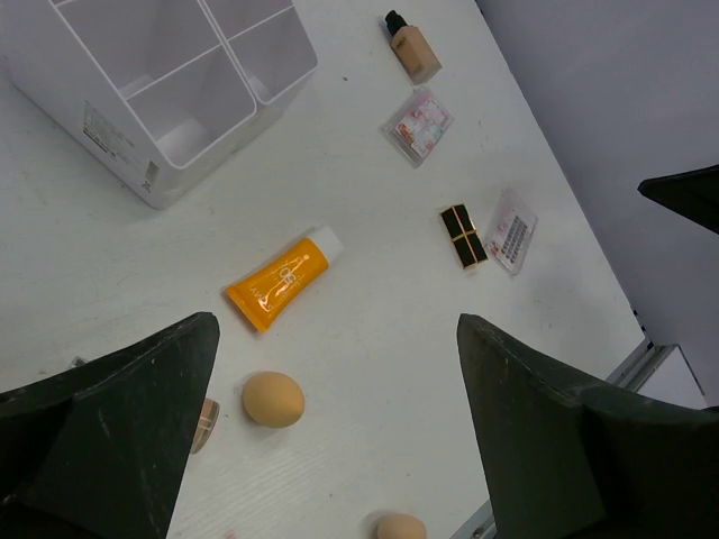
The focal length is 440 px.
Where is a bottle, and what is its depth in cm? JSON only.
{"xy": [410, 45], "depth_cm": 56.3}
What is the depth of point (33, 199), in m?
0.303
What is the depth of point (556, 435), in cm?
7.7
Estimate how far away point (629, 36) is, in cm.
67.4
